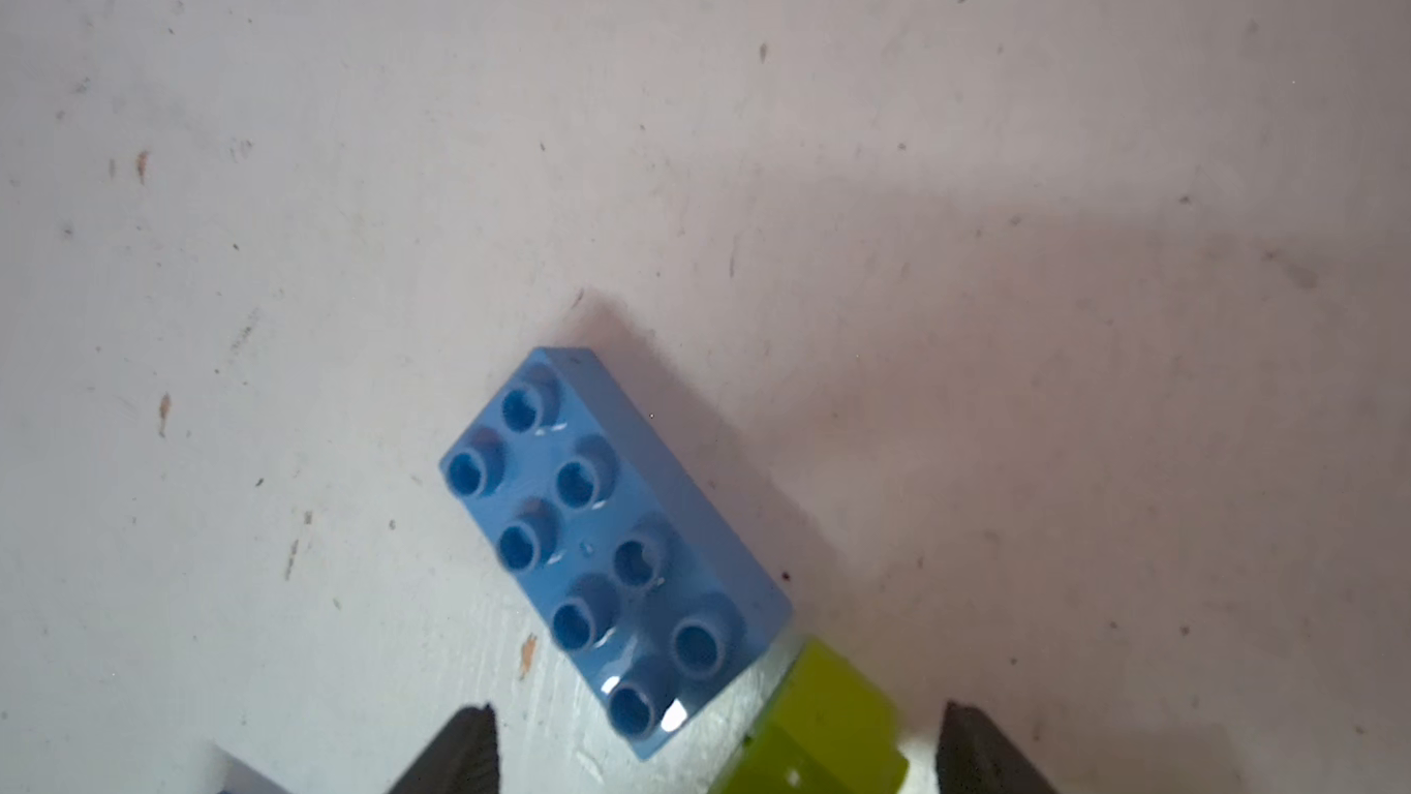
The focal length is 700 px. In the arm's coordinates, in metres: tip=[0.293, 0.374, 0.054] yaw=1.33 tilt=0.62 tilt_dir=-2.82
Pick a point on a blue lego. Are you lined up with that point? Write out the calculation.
Blue lego: at (616, 552)
Going straight down, the gripper lands at: (748, 685)
Error right in the image: about -0.021 m
Error up in the image: about 0.019 m
Image right, in the arm's axes = (cos(yaw), sin(yaw)) = (cos(1.33), sin(1.33)) = (0.238, 0.971)
Image up, in the arm's axes = (-sin(yaw), cos(yaw)) = (-0.971, 0.238)
Move = error right * image right + error up * image up = -0.021 * (0.238, 0.971) + 0.019 * (-0.971, 0.238) = (-0.023, -0.016) m
Goal = tip + move = (0.293, 0.374) + (-0.023, -0.016) = (0.270, 0.358) m
Length of the move = sqrt((-0.023)^2 + (-0.016)^2) = 0.028 m
Lined up (within 0.02 m)? 0.028 >= 0.02, so no
